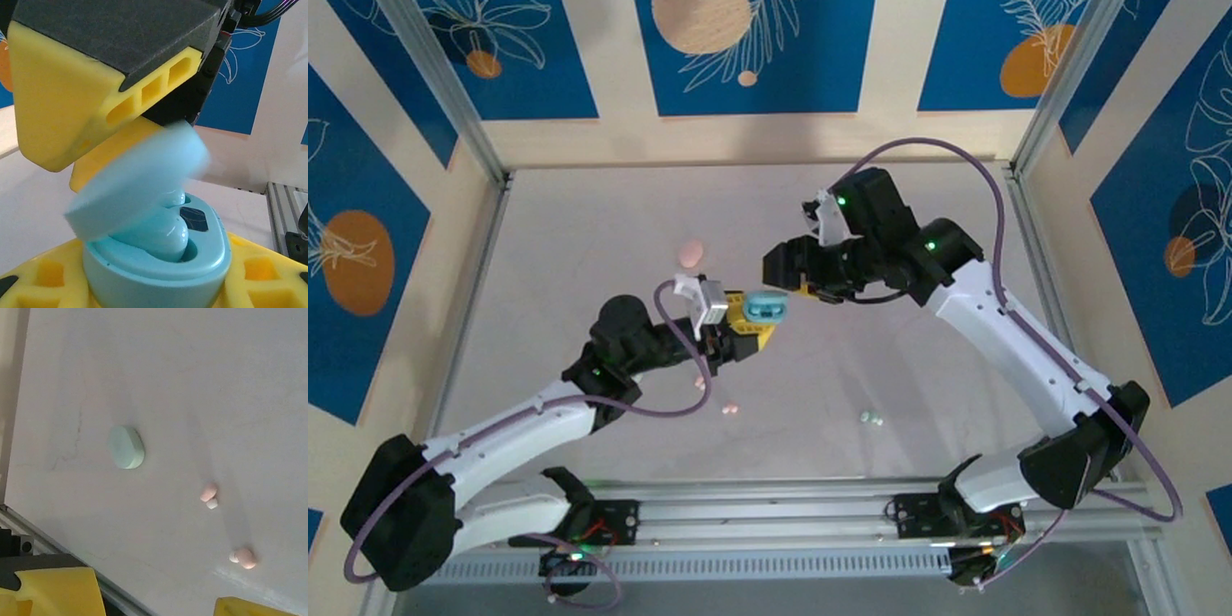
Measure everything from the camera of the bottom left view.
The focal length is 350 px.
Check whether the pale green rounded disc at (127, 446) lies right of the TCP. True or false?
True

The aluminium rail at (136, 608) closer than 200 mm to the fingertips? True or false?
False

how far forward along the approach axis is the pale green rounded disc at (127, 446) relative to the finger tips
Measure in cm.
35 cm

